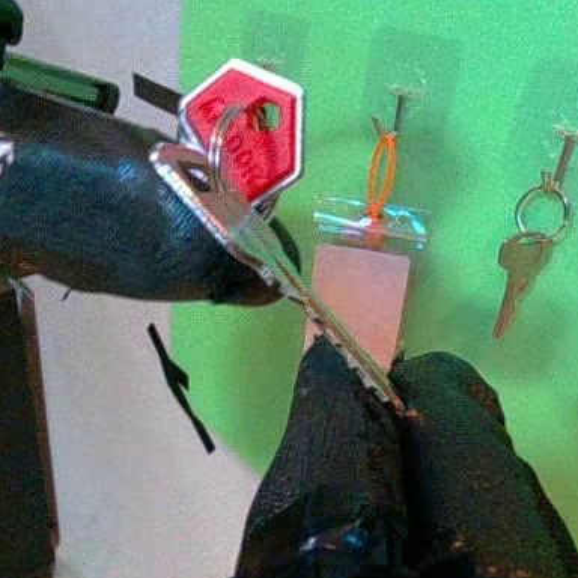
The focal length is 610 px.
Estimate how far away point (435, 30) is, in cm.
24.7
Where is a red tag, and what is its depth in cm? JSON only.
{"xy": [264, 139], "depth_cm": 8.7}
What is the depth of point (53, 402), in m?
0.796
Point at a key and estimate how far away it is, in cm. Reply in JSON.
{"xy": [524, 255], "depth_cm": 24.4}
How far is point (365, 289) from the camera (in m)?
0.292
